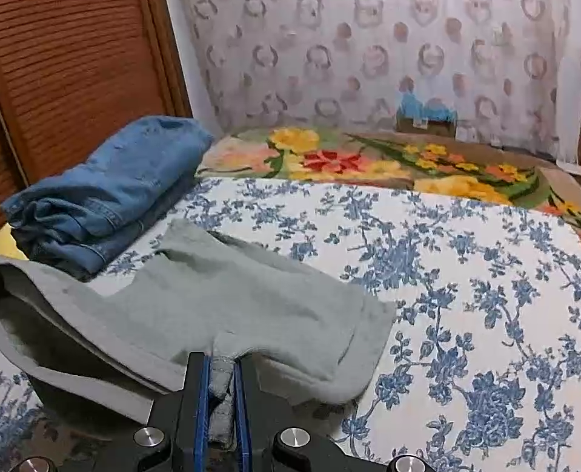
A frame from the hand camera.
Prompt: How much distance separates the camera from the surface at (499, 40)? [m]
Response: It's roughly 1.601m from the lens.

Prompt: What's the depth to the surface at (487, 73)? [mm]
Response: 1731mm from the camera.

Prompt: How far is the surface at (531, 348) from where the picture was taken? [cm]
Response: Roughly 27.6cm from the viewpoint.

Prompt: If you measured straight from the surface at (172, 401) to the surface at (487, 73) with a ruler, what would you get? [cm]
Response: Estimated: 221.1cm.

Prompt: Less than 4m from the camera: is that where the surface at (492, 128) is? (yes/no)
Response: Yes.

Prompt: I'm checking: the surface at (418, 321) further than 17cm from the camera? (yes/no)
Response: Yes.

